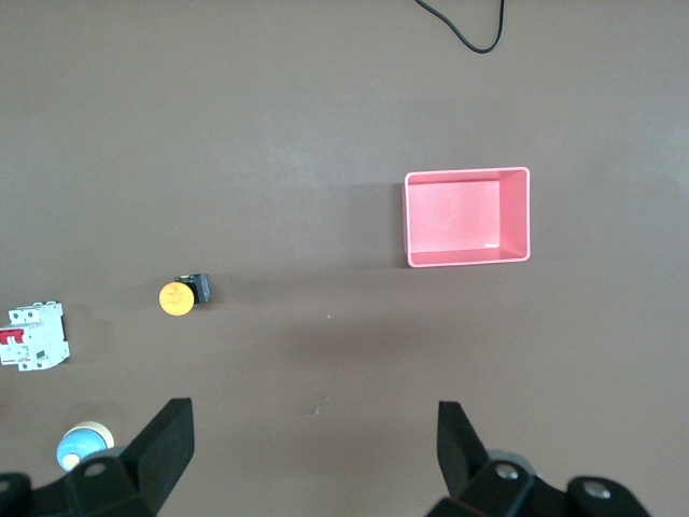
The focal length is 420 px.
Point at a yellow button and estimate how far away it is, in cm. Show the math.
Position in the image: (176, 298)
Edge pixels: (159, 298), (193, 298)
Apparent size = 193 − 159 = 34 px
Physical size ≈ 3.8 cm
Distance = focal length × physical size ÷ apparent size = 420 × 3.8 ÷ 34 = 46.9 cm
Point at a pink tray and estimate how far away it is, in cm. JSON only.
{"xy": [465, 215], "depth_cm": 54.7}
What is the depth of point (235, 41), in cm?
51.7
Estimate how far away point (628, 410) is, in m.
0.587
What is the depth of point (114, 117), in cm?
52.2
